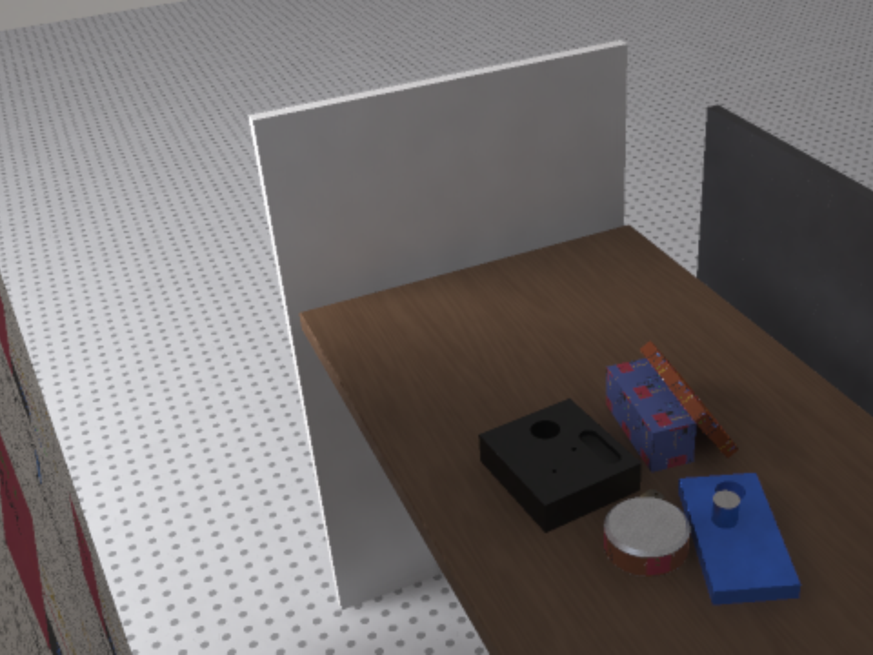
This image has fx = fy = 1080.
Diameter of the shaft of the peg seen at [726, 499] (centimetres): 2.6 centimeters
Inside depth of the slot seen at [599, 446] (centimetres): 0.7 centimeters
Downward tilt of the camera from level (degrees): 33 degrees
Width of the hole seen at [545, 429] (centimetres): 3.4 centimeters
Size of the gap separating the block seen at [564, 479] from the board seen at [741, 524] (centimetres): 4.0 centimeters
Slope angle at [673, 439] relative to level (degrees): 89 degrees
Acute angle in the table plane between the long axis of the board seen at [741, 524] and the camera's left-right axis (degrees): 89 degrees
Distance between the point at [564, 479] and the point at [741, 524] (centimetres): 18.5 centimeters
